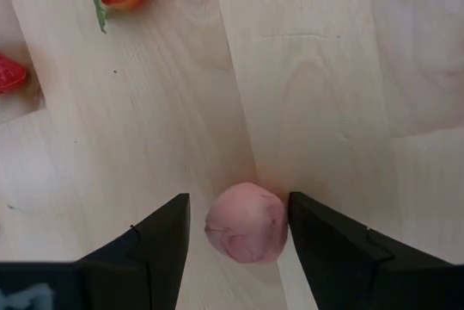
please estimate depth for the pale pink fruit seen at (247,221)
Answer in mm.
95 mm
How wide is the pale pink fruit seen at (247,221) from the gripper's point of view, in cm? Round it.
3 cm
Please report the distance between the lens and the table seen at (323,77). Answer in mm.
93 mm
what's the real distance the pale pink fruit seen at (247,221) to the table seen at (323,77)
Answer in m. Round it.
0.05 m
